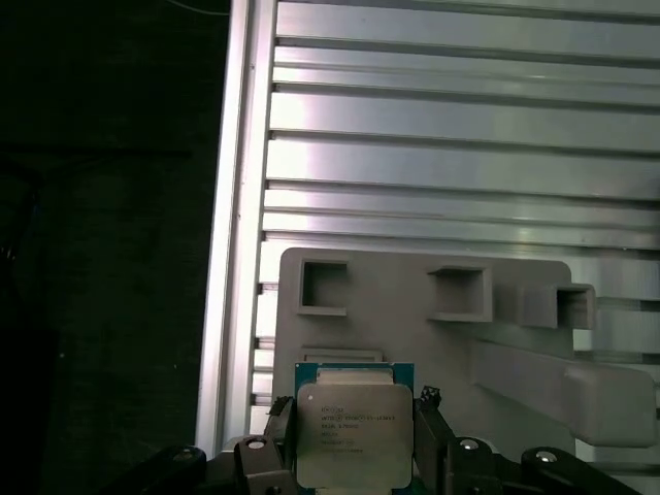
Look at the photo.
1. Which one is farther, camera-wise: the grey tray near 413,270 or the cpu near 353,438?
grey tray
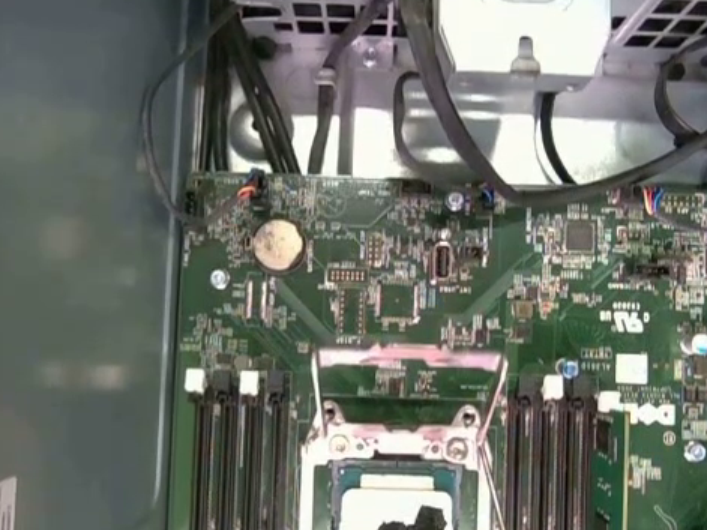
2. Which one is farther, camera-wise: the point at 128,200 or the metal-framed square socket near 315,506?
metal-framed square socket near 315,506
